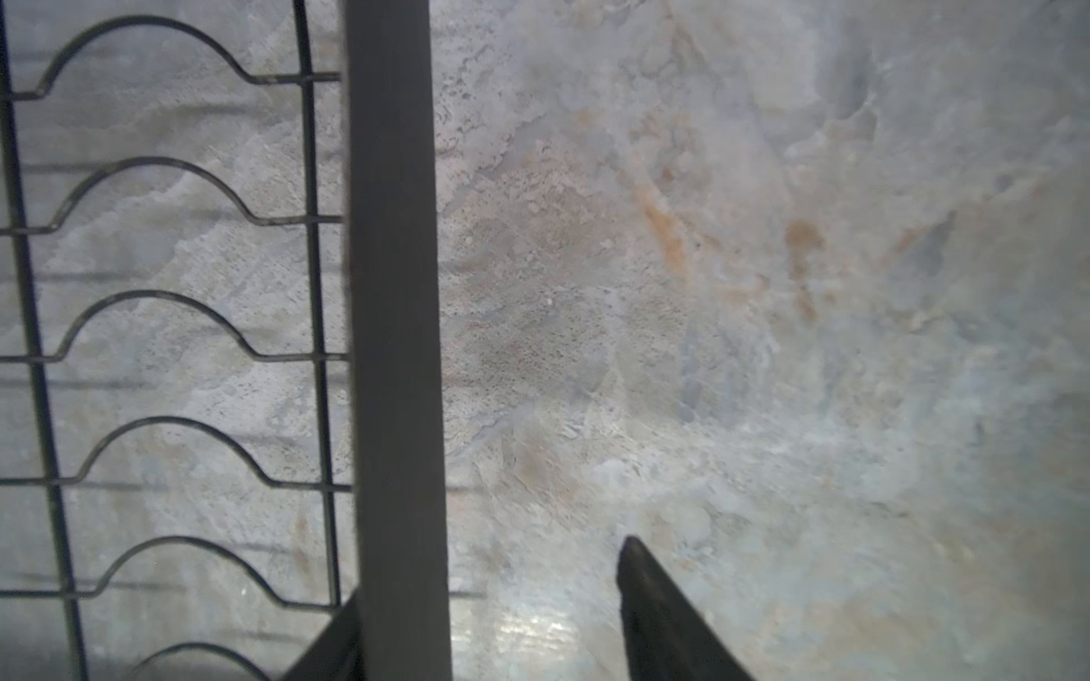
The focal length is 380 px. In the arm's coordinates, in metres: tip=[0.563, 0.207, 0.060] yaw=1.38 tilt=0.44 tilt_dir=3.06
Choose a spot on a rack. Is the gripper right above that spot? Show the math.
Rack: at (70, 601)
Going straight down, the gripper lands at: (529, 496)
Gap right in the image ≈ -0.171 m
Gap up in the image ≈ -0.042 m
Image right, in the arm's axes = (cos(yaw), sin(yaw)) = (cos(1.38), sin(1.38)) = (0.190, 0.982)
Image up, in the arm's axes = (-sin(yaw), cos(yaw)) = (-0.982, 0.190)
Move = gap right × image right + gap up × image up = -0.171 × (0.190, 0.982) + (-0.042) × (-0.982, 0.190) = (0.009, -0.176) m
New position = tip + move = (0.563, 0.207) + (0.009, -0.176) = (0.572, 0.031) m
Distance to move = √(0.009² + (-0.176)²) = 0.176 m
Lined up (within 0.02 m)? 0.176 ≥ 0.02, so no
